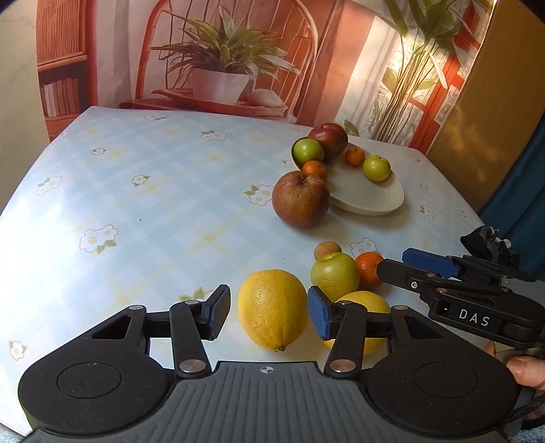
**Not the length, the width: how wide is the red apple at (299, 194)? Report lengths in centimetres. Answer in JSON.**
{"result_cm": 6.4}

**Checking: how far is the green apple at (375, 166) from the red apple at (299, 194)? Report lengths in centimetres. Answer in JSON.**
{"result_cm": 20.2}

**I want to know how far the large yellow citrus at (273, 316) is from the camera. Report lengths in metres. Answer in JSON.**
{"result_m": 0.151}

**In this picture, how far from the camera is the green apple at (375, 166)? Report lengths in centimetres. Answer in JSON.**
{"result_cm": 38.7}

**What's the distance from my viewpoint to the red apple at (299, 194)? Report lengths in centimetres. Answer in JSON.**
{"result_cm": 26.5}

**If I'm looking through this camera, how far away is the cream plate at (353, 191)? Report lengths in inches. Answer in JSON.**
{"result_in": 14.7}

